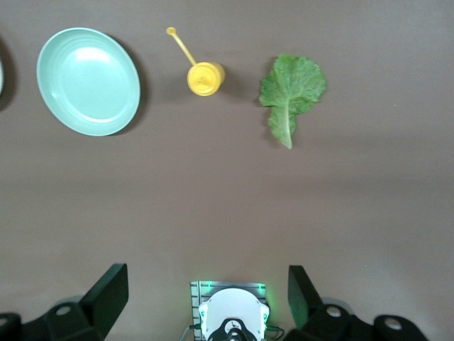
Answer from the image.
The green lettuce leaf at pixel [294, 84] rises 3.2cm from the tabletop.
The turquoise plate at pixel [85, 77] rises 1.7cm from the tabletop.
